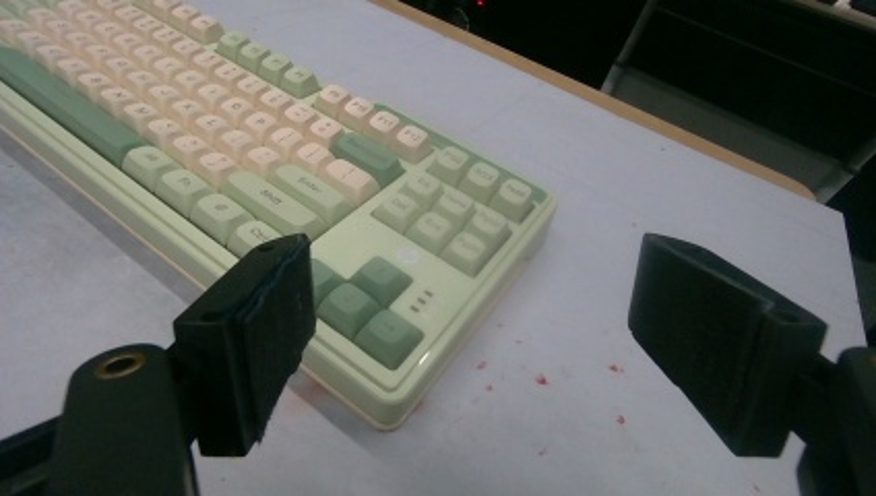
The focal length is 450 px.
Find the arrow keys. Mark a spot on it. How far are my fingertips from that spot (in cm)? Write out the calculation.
Where the fingertips would meet: pixel (472, 274), depth: about 11.2 cm
Arrow keys: pixel (387, 335), depth: about 16.3 cm
Forward = object depth - fingertip depth = 16.3 - 11.2 = 5.1 cm
Right of the fingertips: about -2.7 cm
Down from the fingertips: about 2.5 cm
Total distance = sqrt(forward^2 + right^2 + down^2) = sqrt(5.1^2 + (-2.7)^2 + 2.5^2) = 6.3 cm
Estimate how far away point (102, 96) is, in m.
0.226
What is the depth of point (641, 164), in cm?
36.8
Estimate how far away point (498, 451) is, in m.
0.171
